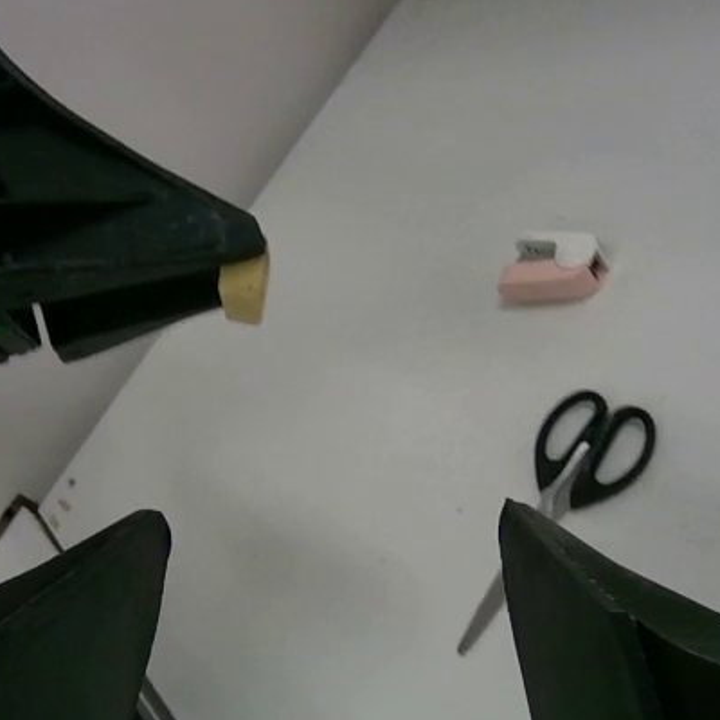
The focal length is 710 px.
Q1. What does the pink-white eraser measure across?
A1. 42 millimetres

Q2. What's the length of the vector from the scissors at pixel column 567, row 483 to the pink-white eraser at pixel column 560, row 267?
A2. 134 millimetres

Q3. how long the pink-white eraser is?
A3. 59 millimetres

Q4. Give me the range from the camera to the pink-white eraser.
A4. 422 millimetres

